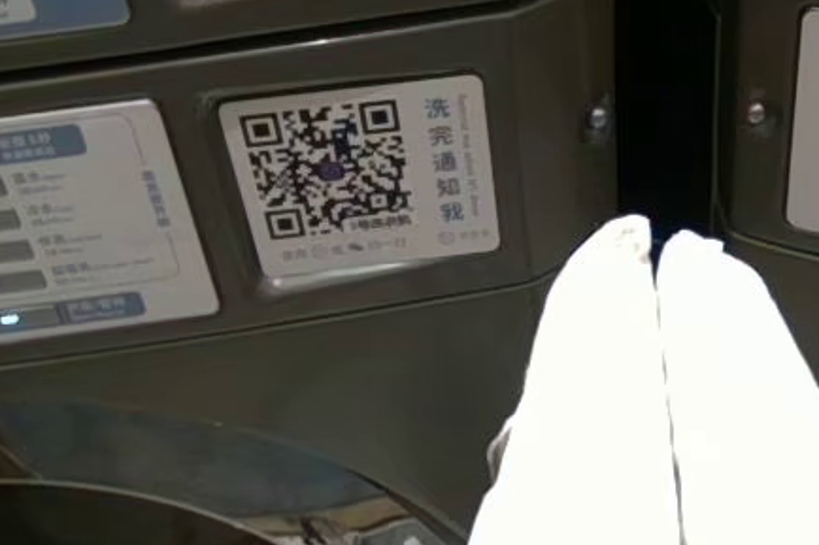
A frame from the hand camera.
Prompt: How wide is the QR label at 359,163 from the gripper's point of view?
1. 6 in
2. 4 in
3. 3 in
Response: 2.

